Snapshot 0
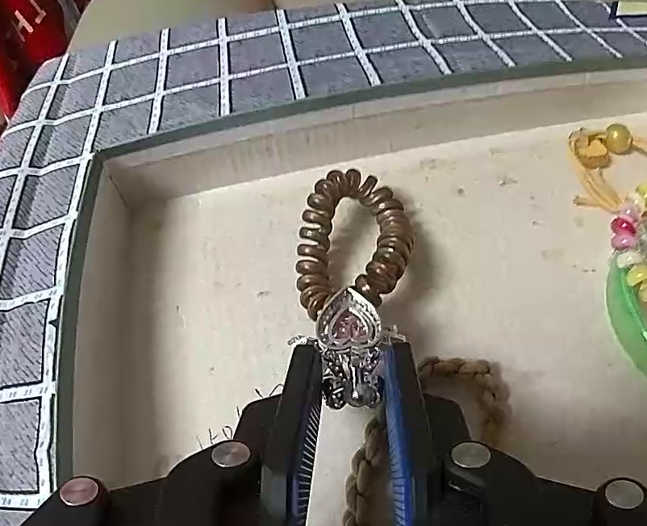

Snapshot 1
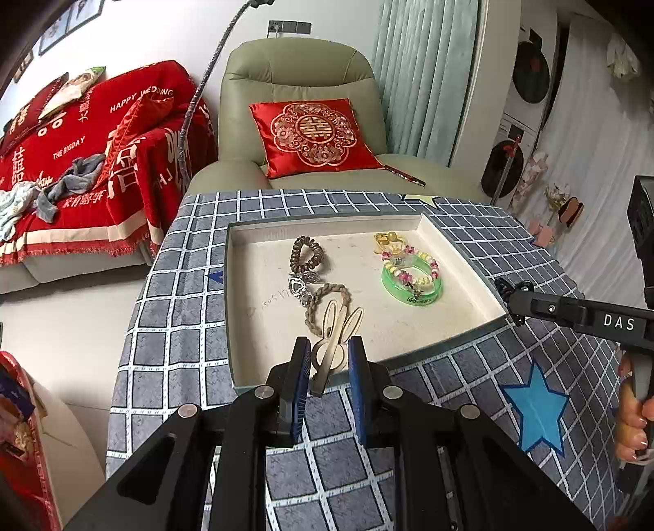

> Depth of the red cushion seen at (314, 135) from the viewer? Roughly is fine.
77 cm
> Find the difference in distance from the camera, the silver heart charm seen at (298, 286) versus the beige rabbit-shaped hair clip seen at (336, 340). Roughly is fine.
13 cm
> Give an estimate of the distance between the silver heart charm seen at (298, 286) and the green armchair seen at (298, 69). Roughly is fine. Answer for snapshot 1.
107 cm
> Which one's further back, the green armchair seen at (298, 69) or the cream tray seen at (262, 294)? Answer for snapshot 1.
the green armchair
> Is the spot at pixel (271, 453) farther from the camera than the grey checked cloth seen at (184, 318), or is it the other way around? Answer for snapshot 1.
the grey checked cloth seen at (184, 318)
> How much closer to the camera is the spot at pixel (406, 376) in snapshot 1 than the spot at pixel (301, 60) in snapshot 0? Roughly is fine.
6 cm
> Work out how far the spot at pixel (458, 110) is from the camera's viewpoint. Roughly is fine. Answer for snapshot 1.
81 cm
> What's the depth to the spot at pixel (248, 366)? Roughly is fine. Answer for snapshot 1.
20 cm
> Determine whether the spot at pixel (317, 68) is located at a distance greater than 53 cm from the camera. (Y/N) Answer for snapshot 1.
Y
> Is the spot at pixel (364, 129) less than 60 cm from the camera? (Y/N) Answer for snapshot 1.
N
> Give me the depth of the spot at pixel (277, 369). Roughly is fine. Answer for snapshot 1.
10 cm
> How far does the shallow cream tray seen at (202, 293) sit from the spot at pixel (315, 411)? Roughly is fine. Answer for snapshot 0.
9 cm
